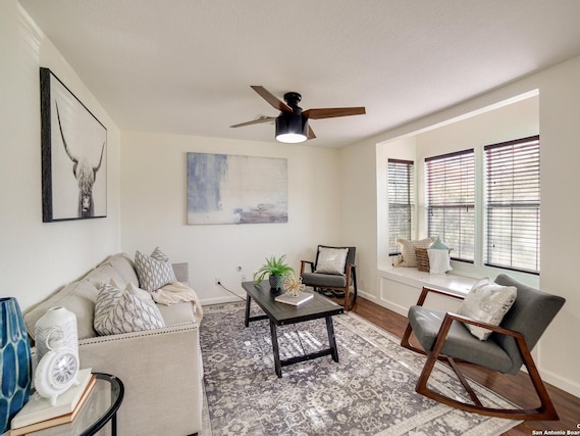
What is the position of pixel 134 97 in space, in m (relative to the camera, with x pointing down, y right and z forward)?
(-1.13, -1.46, 2.57)

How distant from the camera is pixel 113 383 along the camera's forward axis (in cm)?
125

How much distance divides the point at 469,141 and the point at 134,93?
3.80 metres

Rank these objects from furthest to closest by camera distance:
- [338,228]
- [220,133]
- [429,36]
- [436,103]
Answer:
[338,228]
[220,133]
[436,103]
[429,36]

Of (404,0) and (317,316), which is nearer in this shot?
(404,0)

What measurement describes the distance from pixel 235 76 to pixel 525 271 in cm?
344

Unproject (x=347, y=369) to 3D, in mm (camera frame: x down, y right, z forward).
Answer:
(1256, 477, 2253)

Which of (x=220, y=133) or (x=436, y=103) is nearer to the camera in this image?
(x=436, y=103)

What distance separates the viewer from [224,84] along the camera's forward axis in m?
2.29

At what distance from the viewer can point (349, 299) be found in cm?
386

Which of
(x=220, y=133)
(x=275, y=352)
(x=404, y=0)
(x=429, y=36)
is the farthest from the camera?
(x=220, y=133)

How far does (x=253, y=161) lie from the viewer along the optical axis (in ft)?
13.5

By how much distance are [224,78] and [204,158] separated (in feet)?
5.96

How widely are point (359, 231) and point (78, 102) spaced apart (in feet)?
11.9

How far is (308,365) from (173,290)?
4.93 feet

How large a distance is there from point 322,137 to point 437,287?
2.44 metres

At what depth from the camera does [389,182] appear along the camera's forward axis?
4.06 m

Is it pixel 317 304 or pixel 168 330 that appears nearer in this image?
pixel 168 330

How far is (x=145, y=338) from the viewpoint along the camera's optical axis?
54.8 inches

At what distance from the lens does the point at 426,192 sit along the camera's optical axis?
4061 mm

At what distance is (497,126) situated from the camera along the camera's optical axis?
3096 mm

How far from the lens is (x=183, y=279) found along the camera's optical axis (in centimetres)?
335

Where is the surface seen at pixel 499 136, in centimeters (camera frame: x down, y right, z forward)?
(-93, 241, 308)
